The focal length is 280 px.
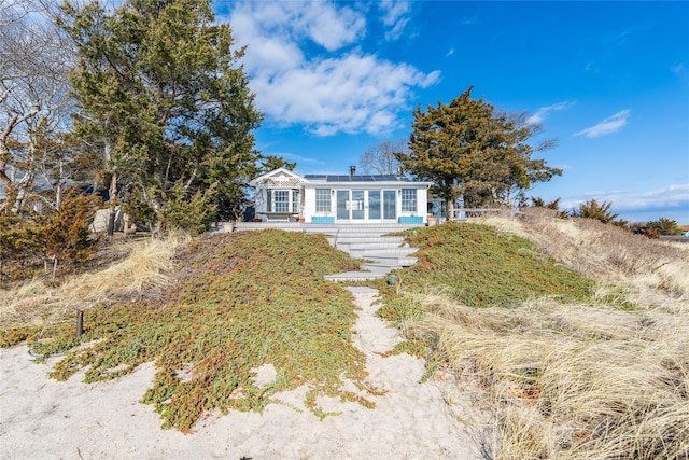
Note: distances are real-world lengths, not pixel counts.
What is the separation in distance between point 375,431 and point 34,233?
695 cm

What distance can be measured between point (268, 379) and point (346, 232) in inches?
298

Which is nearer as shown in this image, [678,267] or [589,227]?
[678,267]

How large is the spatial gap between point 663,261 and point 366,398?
391 inches

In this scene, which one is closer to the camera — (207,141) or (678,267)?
(678,267)

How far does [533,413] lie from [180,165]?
1106 centimetres

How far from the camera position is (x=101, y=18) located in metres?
8.18

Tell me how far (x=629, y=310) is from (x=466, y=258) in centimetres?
301

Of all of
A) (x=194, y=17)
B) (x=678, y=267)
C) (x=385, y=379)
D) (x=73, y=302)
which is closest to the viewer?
(x=385, y=379)

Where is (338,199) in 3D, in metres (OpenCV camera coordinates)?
(-0.32, -1.63, 15.08)

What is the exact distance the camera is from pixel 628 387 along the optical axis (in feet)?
8.07

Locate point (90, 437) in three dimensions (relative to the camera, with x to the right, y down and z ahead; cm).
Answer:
(-214, 175, 236)

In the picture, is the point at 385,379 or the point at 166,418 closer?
the point at 166,418

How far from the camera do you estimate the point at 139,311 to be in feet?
15.4

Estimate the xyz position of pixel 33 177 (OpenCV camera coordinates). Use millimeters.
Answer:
(-9823, -1668, 8844)

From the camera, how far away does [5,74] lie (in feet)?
25.2

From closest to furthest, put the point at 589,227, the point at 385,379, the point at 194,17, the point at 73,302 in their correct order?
the point at 385,379 → the point at 73,302 → the point at 194,17 → the point at 589,227

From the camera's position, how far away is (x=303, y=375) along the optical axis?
10.4 feet

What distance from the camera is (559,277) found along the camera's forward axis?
20.7 ft

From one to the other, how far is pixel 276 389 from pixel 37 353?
132 inches

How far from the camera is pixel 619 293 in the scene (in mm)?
5500

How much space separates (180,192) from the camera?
8.60 meters

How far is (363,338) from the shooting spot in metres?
4.04
